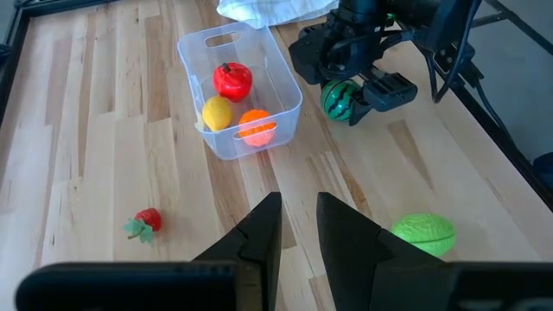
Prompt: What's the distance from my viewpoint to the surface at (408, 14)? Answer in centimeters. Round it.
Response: That's 29 cm.

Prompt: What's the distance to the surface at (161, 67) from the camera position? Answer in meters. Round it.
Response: Maybe 0.51 m.

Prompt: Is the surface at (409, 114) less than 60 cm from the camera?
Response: Yes.

